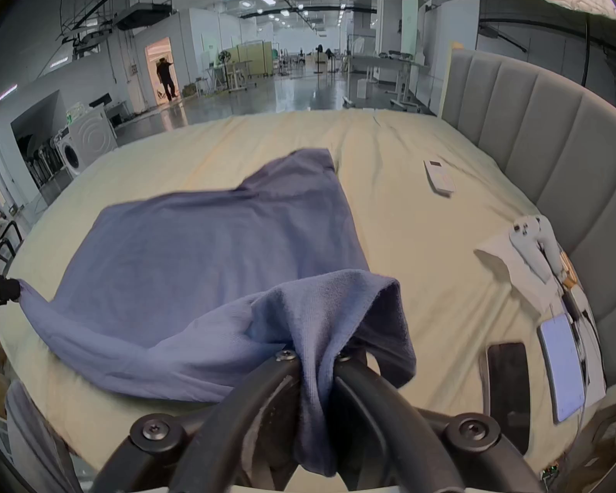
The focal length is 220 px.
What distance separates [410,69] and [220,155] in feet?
10.794

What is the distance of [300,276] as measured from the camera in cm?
27.8

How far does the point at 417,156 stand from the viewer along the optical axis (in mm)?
488

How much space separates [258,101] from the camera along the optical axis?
3.205 meters

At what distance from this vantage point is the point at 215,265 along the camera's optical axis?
30.0 cm

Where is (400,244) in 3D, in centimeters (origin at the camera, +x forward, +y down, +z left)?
(30.6, -0.3, -13.7)

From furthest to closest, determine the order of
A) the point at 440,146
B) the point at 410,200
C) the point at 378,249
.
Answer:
the point at 440,146
the point at 410,200
the point at 378,249

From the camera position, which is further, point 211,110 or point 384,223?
point 211,110

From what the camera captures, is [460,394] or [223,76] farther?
[223,76]

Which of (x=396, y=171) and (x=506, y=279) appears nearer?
(x=506, y=279)

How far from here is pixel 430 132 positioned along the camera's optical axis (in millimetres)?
618

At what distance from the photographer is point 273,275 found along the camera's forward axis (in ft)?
0.924

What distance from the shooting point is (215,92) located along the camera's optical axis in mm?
4432

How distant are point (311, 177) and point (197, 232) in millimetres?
229

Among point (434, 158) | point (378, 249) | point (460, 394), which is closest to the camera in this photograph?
point (460, 394)

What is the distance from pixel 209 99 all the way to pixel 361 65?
372.7 cm

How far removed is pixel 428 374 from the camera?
0.612 ft

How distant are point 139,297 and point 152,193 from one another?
1.030 ft

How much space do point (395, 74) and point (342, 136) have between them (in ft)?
17.497

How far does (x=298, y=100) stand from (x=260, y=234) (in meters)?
3.527

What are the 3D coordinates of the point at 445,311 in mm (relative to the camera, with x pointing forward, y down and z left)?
(232, 82, -172)

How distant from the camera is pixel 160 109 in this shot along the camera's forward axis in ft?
14.581

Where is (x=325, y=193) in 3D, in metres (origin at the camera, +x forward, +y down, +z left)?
(0.367, -0.091, -0.029)
